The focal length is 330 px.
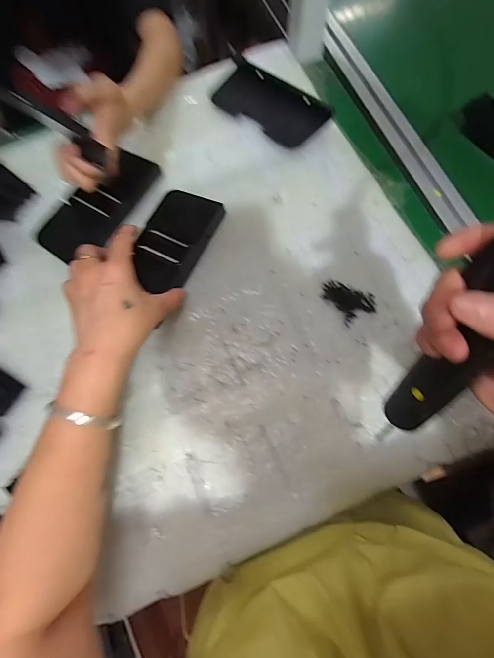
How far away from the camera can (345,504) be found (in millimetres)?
308

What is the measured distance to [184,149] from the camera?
43.3cm

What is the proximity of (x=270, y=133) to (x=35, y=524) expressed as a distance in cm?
48.2

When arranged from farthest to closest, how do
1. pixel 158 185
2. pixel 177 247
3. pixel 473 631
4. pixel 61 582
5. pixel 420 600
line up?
pixel 158 185 > pixel 177 247 > pixel 61 582 > pixel 420 600 > pixel 473 631

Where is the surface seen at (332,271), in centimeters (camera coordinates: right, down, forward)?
(9.8, -6.6, 38.1)

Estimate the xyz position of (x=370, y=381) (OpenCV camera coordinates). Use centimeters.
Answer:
(12.8, 5.5, 34.4)

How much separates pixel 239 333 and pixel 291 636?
0.246 metres

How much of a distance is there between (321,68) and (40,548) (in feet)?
2.100

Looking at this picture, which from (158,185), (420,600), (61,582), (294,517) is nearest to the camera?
(420,600)

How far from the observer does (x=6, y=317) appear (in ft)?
1.220

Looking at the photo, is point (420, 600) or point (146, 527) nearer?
point (420, 600)

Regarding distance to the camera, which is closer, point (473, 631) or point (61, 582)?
point (473, 631)

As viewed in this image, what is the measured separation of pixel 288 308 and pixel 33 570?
30.3cm

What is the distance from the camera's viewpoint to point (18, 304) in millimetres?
376

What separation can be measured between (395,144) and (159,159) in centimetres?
31.2

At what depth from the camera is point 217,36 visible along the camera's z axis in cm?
105.4

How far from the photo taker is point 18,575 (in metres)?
0.215

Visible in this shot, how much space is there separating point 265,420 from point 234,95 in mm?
431

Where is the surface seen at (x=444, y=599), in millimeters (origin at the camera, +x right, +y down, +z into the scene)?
(115, 158, 194)

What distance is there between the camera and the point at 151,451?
1.083 ft

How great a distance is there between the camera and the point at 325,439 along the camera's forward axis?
328 mm

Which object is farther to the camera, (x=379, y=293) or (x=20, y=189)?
(x=20, y=189)

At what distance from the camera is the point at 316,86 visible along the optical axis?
0.481 metres
